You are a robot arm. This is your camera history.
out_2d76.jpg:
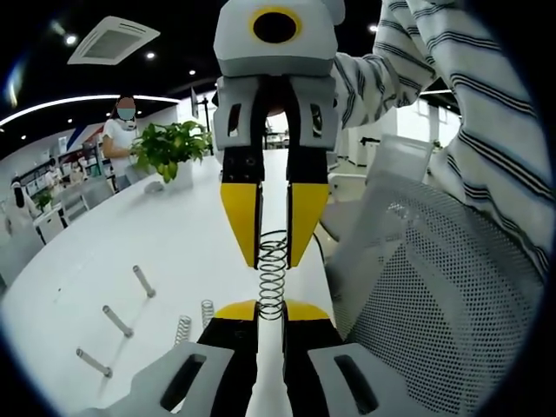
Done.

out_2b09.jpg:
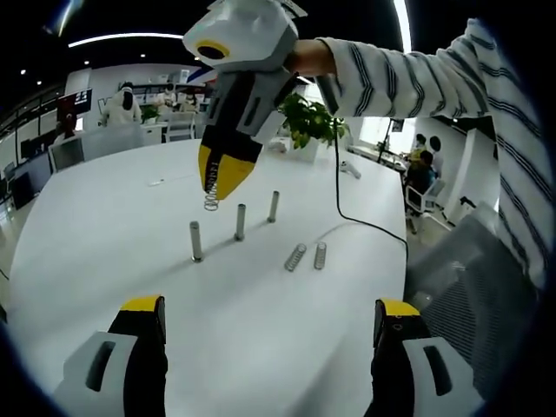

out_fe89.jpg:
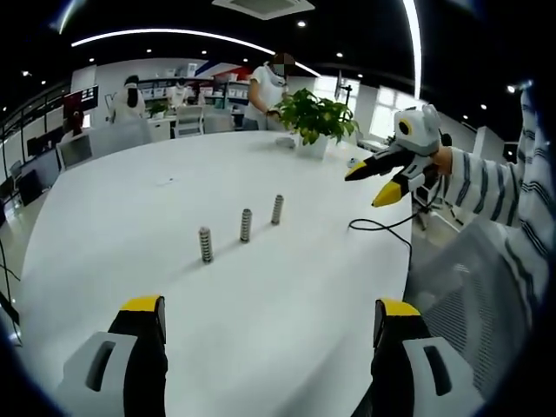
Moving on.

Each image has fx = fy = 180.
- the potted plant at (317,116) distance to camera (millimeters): 703
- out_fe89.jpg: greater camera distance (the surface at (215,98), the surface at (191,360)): surface at (215,98)
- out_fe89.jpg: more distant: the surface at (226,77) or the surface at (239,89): surface at (239,89)
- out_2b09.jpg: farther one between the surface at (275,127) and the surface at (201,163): surface at (201,163)
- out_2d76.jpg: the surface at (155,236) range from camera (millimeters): 397
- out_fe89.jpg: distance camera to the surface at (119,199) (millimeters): 336
